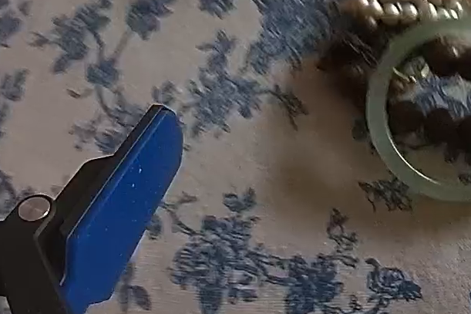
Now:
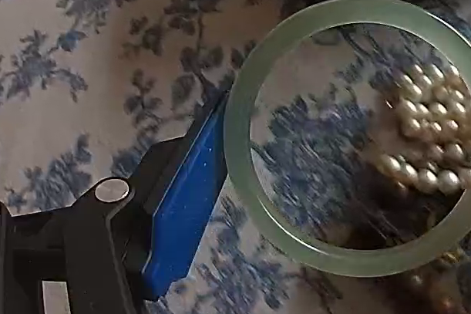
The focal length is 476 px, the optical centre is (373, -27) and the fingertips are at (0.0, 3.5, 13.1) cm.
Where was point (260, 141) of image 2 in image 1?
out of view
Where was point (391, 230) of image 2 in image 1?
[359, 44]
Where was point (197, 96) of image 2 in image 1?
out of view
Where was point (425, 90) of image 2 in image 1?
out of view
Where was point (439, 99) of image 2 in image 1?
out of view
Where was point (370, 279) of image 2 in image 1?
[335, 94]
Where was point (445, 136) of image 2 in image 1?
out of view
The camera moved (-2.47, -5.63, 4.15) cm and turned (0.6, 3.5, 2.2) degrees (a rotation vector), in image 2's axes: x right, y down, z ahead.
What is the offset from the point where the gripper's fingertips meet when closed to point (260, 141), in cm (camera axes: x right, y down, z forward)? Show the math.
In image 1: out of view, so can't triangulate
Depth ≈ 18.7 cm
Right of the camera ≈ -4.7 cm
Down from the camera ≈ 7.0 cm
Offset = (right, down, depth) − fingertips = (-4.7, 7.0, 18.7) − (0.0, 3.5, 13.1) = (-4.7, 3.5, 5.6) cm
Between the fingers? no
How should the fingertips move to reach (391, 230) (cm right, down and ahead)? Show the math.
In image 1: (359, 44)
Lens distortion: too large to triangulate
Depth ≈ 15.2 cm
Right of the camera ≈ 0.6 cm
Down from the camera ≈ 9.2 cm
Offset = (right, down, depth) − fingertips = (0.6, 9.2, 15.2) − (0.0, 3.5, 13.1) = (0.6, 5.7, 2.1) cm
Between the fingers? no
